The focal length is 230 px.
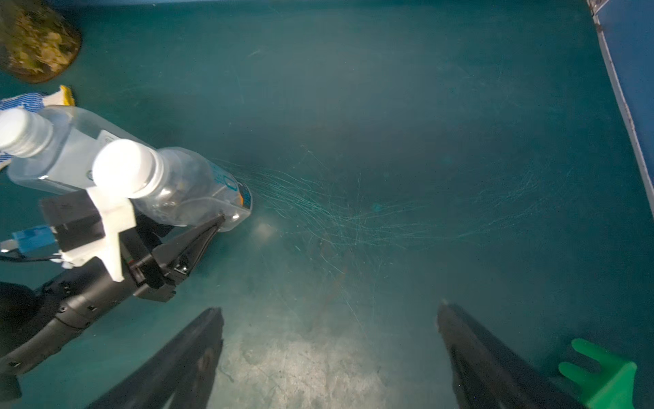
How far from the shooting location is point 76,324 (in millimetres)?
209

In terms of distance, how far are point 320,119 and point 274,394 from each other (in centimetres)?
34.8

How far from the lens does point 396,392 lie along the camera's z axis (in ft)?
0.85

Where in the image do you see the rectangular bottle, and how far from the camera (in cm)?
(71, 149), 24.1 cm

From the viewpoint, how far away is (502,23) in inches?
15.28

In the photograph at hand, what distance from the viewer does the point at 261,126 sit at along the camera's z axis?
1.233 ft

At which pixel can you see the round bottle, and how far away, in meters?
(188, 184), 0.211 meters

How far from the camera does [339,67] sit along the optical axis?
39.5 centimetres

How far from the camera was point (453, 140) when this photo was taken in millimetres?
338

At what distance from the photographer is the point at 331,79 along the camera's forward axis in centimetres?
38.9

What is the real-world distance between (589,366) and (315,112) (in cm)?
44.2

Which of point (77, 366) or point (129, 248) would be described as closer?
point (129, 248)

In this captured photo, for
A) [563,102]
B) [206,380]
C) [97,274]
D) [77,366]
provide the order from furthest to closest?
[563,102] > [77,366] > [97,274] > [206,380]

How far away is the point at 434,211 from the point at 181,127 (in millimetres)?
422

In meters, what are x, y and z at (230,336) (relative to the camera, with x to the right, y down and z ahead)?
(-0.123, 0.171, 0.291)

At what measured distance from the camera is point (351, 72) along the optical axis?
38.9 centimetres

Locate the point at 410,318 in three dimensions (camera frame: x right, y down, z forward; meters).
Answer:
(0.102, 0.143, 0.278)

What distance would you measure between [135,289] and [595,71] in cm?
66.1
